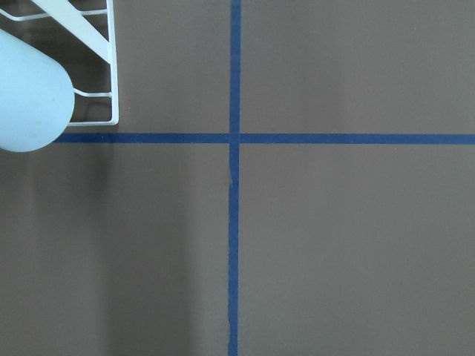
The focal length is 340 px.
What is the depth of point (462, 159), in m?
0.34
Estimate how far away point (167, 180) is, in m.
0.34
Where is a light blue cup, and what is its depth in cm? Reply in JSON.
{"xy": [37, 92], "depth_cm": 21.4}
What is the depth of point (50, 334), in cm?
33.9
